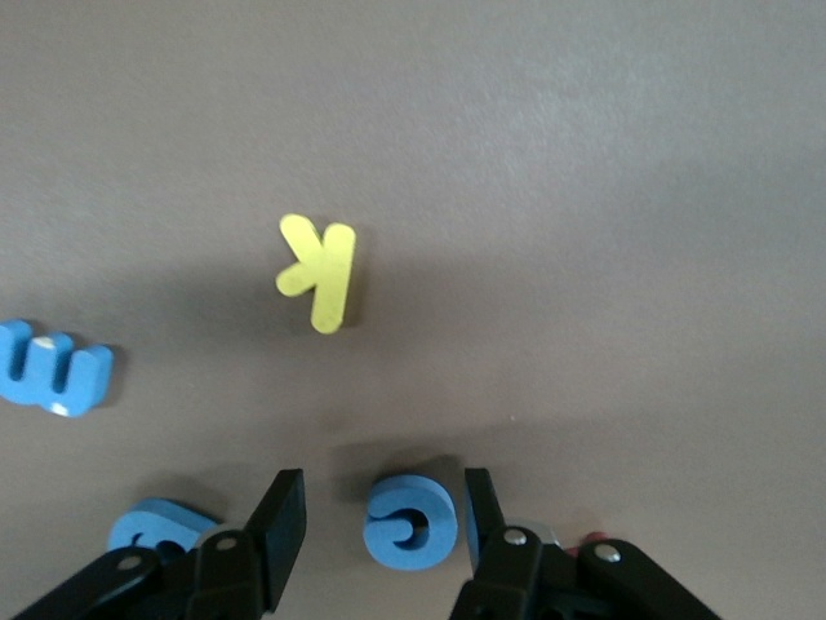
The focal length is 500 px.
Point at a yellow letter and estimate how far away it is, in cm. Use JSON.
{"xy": [323, 268], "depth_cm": 15.1}
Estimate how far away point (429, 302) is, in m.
0.160
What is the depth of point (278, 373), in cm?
16.5
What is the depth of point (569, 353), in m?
0.163
